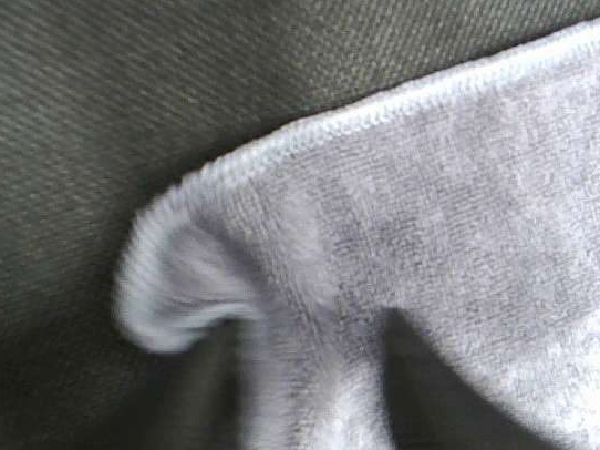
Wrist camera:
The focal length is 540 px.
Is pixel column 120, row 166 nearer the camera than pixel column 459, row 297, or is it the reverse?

Pixel column 120, row 166

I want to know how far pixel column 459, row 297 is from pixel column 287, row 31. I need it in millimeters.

73 mm

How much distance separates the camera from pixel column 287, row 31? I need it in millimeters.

114 mm

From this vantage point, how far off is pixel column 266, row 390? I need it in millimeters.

120 mm

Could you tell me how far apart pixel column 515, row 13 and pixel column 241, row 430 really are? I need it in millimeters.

113 mm

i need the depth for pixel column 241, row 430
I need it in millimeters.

120 mm

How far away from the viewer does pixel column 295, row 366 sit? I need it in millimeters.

121 mm

